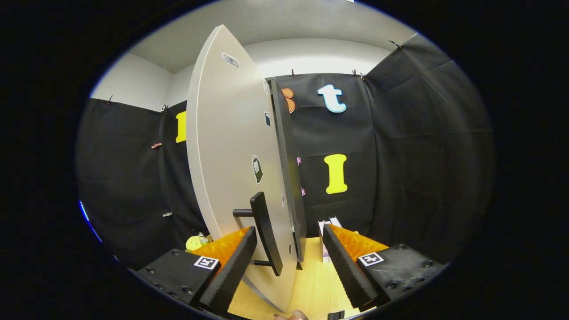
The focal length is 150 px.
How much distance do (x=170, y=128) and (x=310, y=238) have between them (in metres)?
1.430

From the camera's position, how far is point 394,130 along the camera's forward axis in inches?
28.50

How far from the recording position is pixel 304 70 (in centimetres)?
89.5

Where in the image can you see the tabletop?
[313,284]

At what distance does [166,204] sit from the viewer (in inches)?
33.11

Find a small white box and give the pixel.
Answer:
(325, 252)

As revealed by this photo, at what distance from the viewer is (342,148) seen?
92.6 cm

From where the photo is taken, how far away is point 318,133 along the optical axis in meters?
0.924

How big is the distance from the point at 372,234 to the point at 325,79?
145.8cm

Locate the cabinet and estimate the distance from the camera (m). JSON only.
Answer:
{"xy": [285, 177], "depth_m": 0.437}

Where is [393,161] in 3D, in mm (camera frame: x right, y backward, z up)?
(683, -771, 32)

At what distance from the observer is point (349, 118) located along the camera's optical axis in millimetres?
906

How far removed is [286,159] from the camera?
43.1 cm

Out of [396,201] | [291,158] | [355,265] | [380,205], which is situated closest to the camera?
[355,265]

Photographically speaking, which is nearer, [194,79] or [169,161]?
[194,79]

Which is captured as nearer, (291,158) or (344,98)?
(291,158)

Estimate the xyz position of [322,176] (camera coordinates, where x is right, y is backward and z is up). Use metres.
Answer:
(0.225, -0.948, -0.083)

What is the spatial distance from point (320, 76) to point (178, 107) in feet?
3.958

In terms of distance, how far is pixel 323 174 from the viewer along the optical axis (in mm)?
946

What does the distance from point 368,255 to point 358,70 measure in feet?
4.631
